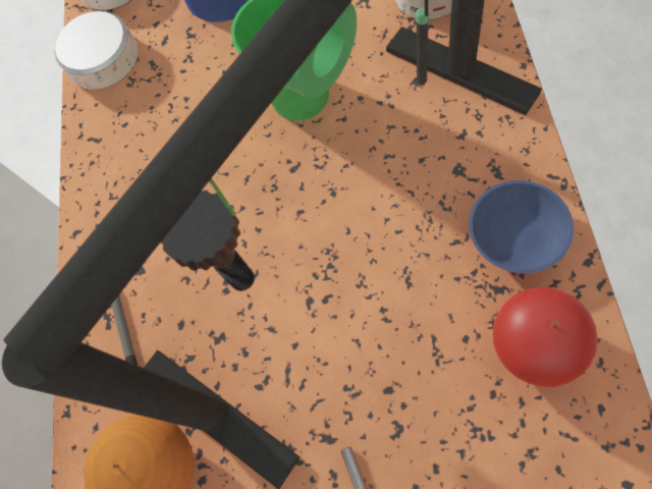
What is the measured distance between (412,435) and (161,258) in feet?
0.939

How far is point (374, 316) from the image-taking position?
53.4cm

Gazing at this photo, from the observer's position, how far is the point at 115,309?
0.562 metres

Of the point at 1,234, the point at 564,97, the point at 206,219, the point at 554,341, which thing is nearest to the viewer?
the point at 206,219

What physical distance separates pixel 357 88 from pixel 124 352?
0.347 metres

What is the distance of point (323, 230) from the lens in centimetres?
57.2

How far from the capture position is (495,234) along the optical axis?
1.778ft

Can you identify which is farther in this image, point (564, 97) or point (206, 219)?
point (564, 97)

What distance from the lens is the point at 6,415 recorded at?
3.348ft

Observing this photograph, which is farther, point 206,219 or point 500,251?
point 500,251

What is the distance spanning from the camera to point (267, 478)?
0.486m

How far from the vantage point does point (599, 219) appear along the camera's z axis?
149.8 cm

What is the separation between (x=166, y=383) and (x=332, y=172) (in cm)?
28.3

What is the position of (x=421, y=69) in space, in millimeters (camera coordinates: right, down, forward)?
(82, -150, 517)

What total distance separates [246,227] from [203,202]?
21.8 centimetres

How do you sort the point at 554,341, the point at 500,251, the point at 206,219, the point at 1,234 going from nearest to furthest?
the point at 206,219, the point at 554,341, the point at 500,251, the point at 1,234

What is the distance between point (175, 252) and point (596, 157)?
1.456m

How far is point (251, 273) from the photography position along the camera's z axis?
0.447 meters

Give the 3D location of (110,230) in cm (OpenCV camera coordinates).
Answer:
(-9.7, -0.6, 27.2)

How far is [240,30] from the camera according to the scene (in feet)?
1.814

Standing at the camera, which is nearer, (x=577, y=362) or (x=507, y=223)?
(x=577, y=362)

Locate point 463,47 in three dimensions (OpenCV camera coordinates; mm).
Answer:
(127, -182, 558)

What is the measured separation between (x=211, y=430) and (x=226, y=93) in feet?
1.004
